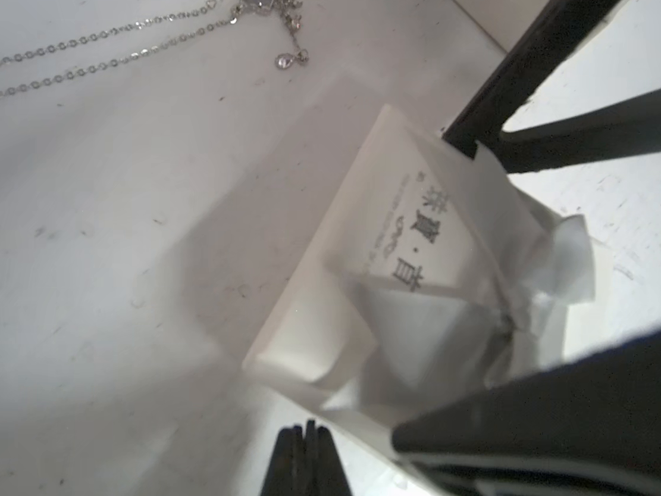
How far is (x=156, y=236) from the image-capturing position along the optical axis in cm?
12.1

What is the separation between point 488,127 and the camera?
0.11 meters

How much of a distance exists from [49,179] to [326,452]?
0.11 metres

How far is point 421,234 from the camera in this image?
0.295ft

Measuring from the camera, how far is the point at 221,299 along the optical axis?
12.2 centimetres

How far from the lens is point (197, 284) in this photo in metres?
0.12

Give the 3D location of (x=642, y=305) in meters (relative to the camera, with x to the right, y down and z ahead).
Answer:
(0.114, 0.019, 0.159)

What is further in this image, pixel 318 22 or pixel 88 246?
pixel 318 22

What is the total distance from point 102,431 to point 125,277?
0.130ft

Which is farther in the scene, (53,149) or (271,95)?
(271,95)

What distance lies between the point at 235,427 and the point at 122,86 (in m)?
0.11

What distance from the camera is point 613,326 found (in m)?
0.15

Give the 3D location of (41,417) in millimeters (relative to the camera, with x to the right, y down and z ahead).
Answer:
(-78, 42, 106)

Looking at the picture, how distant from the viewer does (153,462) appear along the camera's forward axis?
111mm

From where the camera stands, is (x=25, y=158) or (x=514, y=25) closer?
(x=25, y=158)

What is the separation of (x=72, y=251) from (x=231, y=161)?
55 mm

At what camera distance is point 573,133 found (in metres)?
0.10
